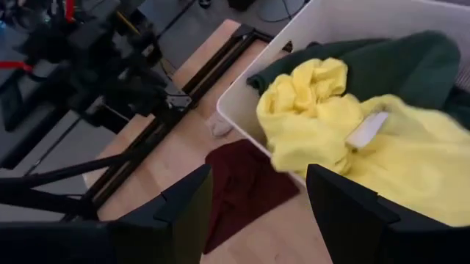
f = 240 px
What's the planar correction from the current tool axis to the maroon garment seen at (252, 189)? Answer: 20mm to the right, 239mm down
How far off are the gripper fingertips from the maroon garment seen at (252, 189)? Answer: 420mm
